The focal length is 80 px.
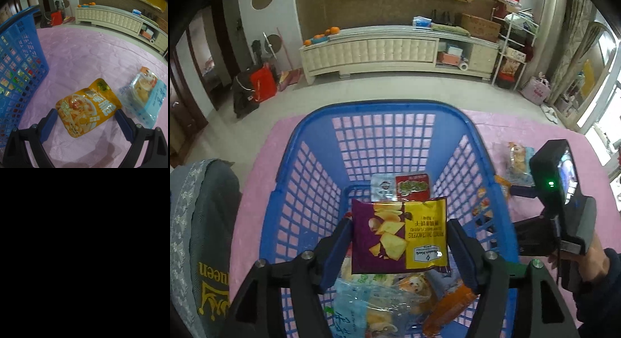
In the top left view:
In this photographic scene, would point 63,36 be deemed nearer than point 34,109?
No

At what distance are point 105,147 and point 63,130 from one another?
6.6 cm

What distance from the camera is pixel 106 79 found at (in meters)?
0.132

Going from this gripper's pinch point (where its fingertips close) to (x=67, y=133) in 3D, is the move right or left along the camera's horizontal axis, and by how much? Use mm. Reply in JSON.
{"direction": "left", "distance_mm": 28}

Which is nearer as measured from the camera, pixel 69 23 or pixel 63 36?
pixel 63 36

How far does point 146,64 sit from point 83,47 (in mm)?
164

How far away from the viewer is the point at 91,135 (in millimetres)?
92

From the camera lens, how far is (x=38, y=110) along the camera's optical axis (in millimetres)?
112

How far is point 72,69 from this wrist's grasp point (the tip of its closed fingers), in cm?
7.6

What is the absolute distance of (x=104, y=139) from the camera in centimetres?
8.8

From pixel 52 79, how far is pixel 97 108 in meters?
0.093

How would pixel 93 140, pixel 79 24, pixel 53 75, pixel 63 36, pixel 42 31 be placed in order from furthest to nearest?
pixel 79 24 → pixel 42 31 → pixel 63 36 → pixel 53 75 → pixel 93 140

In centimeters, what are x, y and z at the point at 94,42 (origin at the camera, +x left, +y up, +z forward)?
(-2.5, 10.4, 18.1)

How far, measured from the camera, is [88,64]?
148mm

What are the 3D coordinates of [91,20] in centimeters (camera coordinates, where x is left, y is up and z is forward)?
(-11.6, 107.6, 101.3)

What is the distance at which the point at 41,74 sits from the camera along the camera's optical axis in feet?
0.451

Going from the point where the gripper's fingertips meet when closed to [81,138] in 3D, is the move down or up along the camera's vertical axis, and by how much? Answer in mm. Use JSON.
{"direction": "down", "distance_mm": 33}

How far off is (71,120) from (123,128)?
0.224 feet

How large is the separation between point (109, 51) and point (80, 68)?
8.4 cm

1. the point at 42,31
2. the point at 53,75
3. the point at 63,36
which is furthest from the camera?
the point at 42,31

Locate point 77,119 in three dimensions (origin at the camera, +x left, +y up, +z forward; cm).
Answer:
(0.9, -4.8, 9.8)

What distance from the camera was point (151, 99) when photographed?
2.91 inches

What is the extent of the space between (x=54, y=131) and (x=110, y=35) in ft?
0.896

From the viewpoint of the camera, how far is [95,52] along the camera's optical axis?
0.164m

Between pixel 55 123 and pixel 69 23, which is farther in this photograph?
pixel 69 23

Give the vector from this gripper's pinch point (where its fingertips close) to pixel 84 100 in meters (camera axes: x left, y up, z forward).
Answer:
(0.004, 0.019, -0.016)

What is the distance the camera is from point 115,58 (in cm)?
15.4
